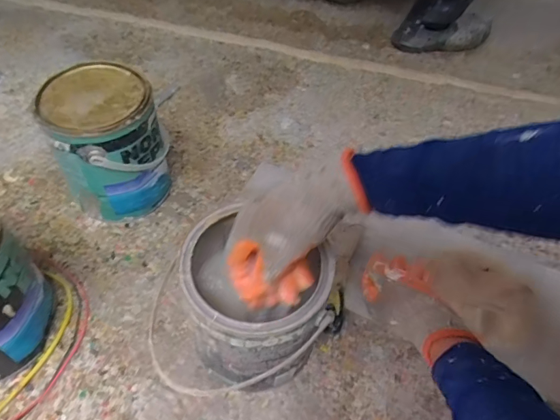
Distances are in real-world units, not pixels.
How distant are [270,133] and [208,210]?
0.771ft

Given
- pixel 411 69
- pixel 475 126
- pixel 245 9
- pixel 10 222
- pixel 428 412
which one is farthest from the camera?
pixel 245 9

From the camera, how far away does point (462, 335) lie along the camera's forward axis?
0.398 metres

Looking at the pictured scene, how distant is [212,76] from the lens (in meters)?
0.979

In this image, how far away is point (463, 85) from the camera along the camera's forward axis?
3.250 feet

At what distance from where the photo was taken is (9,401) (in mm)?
513

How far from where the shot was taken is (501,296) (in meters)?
0.562

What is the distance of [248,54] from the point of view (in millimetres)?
1027

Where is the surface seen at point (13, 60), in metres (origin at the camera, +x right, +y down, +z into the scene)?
(-0.631, -0.353, 0.963)

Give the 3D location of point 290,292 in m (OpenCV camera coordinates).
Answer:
(0.010, 0.082, 0.415)

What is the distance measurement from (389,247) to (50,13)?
1.091m

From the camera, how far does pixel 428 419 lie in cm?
52.8

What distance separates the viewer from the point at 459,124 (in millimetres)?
911

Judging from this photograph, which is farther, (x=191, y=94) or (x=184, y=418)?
(x=191, y=94)

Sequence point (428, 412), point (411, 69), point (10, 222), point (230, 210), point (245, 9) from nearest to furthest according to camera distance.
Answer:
point (230, 210) → point (428, 412) → point (10, 222) → point (411, 69) → point (245, 9)

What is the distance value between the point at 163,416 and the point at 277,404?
142 millimetres

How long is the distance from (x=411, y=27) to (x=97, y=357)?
3.200ft

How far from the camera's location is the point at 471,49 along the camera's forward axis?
108.4 cm

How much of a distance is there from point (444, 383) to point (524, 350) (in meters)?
0.288

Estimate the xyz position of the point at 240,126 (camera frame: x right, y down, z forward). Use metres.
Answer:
(-0.083, -0.176, 0.866)

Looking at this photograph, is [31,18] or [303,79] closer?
[303,79]

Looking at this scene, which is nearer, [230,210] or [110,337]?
[230,210]

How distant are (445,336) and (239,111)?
2.130 feet
